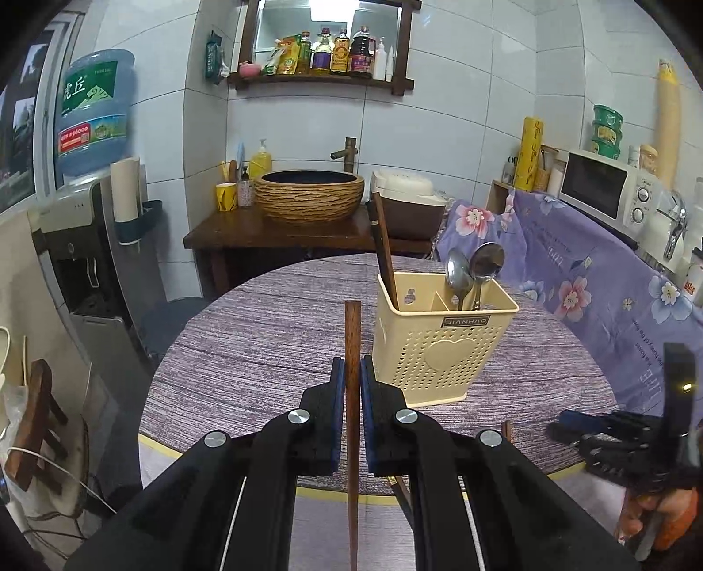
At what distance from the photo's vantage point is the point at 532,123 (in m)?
0.841

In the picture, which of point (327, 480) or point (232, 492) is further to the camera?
point (327, 480)

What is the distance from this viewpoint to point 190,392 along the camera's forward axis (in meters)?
0.288

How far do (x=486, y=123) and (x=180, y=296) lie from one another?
1.562 metres

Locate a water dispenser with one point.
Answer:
(81, 245)

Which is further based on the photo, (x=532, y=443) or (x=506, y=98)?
(x=506, y=98)

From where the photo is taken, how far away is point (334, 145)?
1062mm

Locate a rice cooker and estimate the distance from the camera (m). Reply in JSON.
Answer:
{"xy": [406, 200], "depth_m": 0.723}

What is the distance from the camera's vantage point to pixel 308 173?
101.8cm

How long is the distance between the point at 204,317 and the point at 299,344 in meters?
0.182

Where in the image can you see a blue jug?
(93, 112)

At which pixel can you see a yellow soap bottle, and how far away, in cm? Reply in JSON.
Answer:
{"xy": [261, 163], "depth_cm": 99.8}

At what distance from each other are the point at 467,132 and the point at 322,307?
113.7cm

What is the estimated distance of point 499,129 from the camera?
1.045 metres

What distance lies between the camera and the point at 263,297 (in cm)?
48.7

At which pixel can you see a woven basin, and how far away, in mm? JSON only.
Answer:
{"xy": [310, 196], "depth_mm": 750}

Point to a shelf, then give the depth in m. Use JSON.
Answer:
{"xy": [320, 81], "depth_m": 0.871}

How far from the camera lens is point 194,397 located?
0.284 m

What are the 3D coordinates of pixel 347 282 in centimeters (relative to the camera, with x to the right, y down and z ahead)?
(-0.9, -0.7, 55.7)

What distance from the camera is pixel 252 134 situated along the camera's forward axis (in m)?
0.988

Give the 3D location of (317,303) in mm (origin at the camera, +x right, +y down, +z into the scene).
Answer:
(-61, 33, 484)

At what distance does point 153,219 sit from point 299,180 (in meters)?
0.578
